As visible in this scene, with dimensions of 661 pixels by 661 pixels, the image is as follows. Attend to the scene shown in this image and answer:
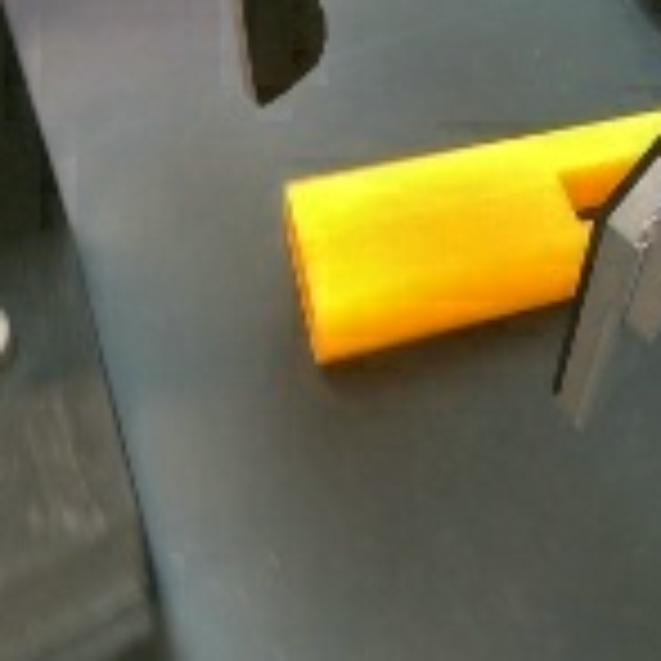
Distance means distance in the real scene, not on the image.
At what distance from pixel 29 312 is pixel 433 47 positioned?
145 millimetres

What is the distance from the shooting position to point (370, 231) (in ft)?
0.599

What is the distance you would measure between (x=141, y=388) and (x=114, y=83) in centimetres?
8.9

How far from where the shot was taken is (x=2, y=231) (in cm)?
18.6

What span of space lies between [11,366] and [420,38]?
153 millimetres

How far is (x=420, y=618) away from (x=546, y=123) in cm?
13.3

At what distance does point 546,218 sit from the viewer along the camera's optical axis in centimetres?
18.6

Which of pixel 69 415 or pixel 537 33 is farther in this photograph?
pixel 537 33

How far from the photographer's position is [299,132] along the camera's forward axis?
221mm

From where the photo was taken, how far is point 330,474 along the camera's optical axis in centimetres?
16.9

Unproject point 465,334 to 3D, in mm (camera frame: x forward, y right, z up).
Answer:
(187, 37, -1)

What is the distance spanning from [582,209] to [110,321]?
135mm

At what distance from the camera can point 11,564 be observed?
0.150m

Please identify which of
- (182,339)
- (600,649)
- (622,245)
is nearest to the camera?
(622,245)

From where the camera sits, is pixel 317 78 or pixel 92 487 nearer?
pixel 92 487

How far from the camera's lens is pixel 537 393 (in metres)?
0.179

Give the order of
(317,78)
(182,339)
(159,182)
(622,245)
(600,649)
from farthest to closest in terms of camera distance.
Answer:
(317,78), (159,182), (182,339), (600,649), (622,245)

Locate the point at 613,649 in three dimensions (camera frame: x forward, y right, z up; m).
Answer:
(0.150, 0.063, -0.053)

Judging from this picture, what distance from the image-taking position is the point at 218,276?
0.195 m

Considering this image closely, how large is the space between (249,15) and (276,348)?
67 millimetres

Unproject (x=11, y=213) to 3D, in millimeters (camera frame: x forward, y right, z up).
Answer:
(184, -80, 22)

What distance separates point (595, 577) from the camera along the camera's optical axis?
0.157 meters

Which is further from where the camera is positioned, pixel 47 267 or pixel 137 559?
pixel 47 267
